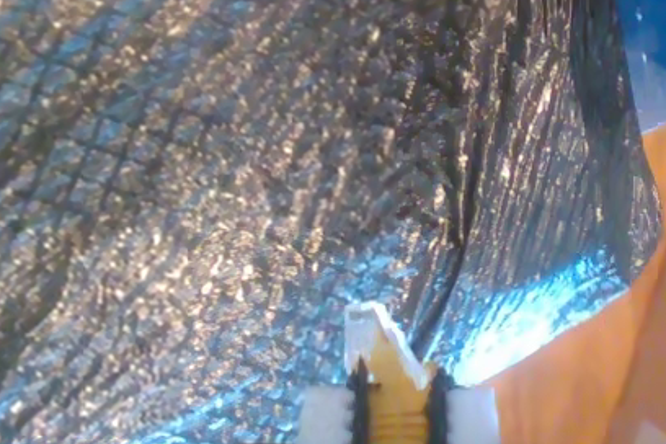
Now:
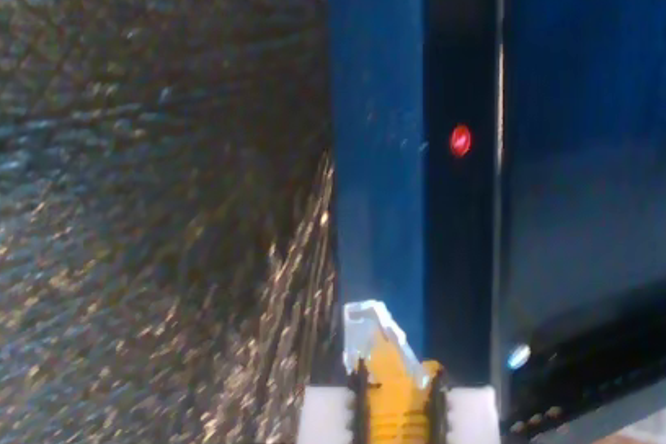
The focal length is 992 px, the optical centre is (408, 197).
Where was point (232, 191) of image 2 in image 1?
out of view
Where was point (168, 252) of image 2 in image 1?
out of view
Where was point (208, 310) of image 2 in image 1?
out of view
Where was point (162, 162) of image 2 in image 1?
out of view
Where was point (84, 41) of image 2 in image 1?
out of view
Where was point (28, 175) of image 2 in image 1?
out of view
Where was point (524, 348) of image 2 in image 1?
out of view
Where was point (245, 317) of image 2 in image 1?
out of view
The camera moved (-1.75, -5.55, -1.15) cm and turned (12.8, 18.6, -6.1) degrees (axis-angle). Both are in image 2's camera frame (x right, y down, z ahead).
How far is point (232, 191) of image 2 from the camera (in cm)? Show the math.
Match in image 1: out of view, so can't triangulate
Depth ≈ 32.3 cm
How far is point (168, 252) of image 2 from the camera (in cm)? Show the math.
Match in image 1: out of view, so can't triangulate
Depth ≈ 31.1 cm
